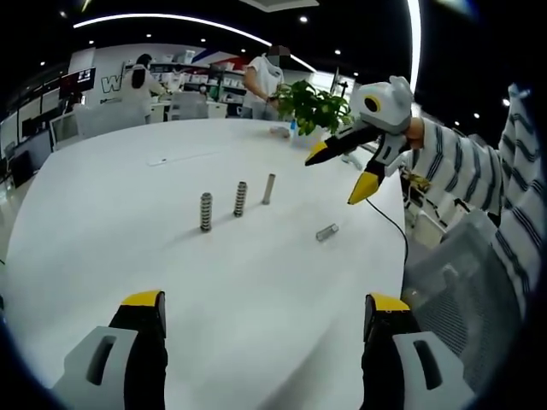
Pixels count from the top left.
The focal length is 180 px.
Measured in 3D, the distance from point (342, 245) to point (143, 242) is 30.8 cm.
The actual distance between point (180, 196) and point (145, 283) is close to 18.1 cm.
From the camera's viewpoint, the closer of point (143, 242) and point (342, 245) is point (143, 242).
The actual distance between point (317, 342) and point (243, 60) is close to 662.8 cm.
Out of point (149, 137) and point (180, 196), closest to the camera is point (180, 196).
